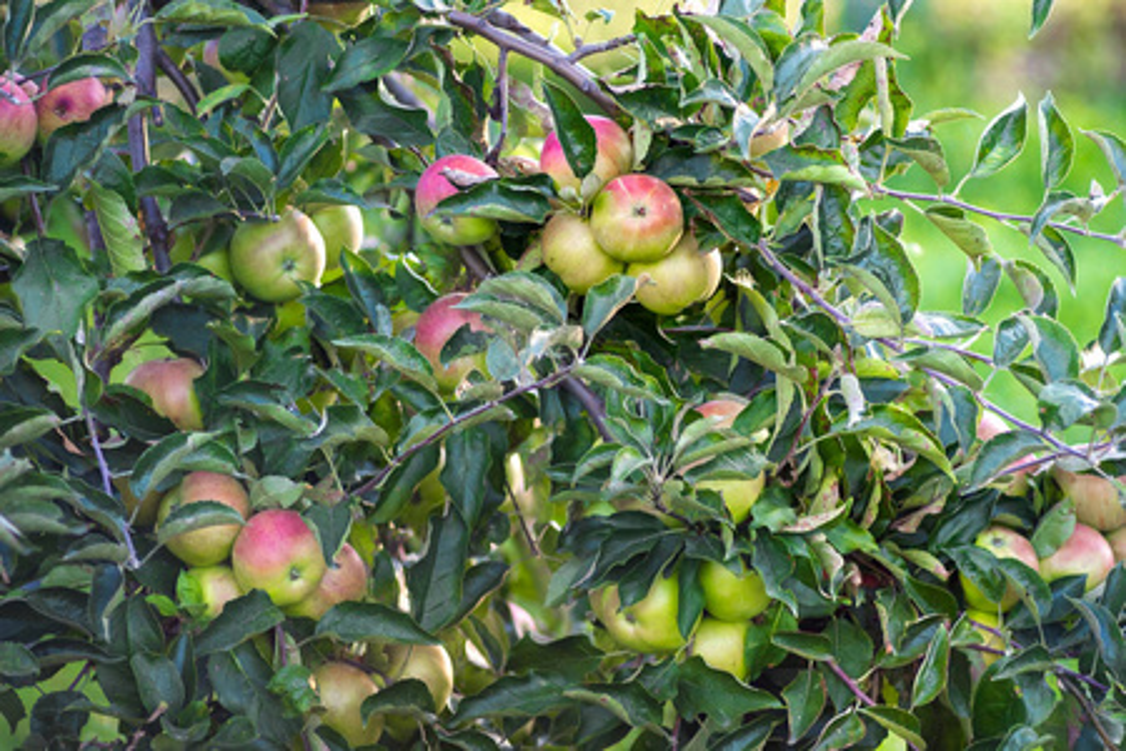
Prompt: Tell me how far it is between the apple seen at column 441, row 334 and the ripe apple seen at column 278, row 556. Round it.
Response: ~0.2 m.

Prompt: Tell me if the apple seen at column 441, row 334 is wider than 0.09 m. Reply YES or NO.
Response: NO.

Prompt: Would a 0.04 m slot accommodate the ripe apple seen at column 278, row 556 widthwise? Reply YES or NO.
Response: NO.

